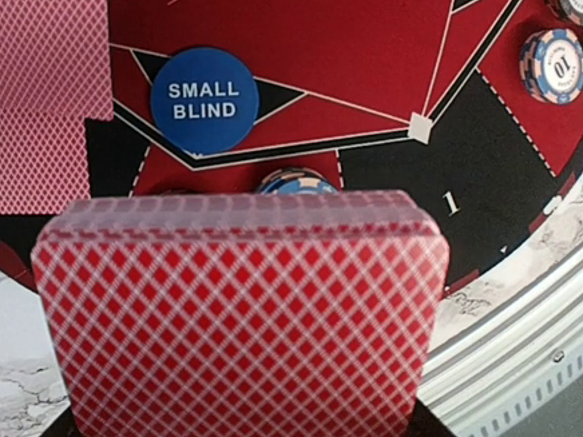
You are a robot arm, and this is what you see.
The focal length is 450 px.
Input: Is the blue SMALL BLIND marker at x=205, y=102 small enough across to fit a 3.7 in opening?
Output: Yes
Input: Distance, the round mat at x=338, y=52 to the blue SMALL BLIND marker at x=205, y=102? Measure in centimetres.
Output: Around 6.6 cm
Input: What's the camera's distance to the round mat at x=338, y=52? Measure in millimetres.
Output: Around 201 mm
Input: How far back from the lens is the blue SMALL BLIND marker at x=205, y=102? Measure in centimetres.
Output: Around 20.0 cm
